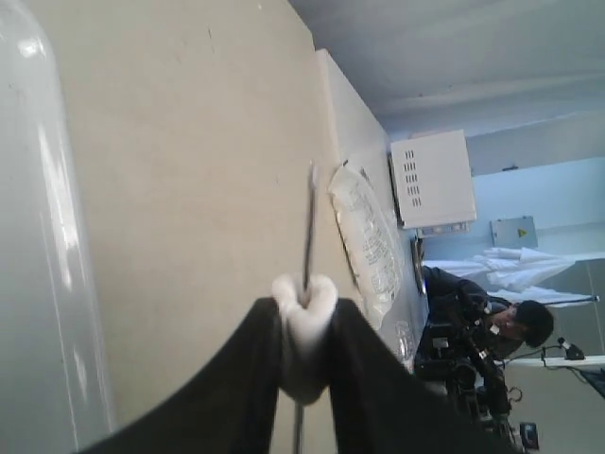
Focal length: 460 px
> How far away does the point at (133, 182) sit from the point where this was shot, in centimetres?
It's 30.8 centimetres away.
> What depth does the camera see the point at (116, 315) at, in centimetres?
Roughly 27.2 centimetres.
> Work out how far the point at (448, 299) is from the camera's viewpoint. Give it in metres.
It's about 1.938 metres away.
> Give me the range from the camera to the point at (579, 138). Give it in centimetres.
370.5 centimetres, roughly.
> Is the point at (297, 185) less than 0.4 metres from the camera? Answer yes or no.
no
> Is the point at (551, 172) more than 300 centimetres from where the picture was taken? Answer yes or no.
yes
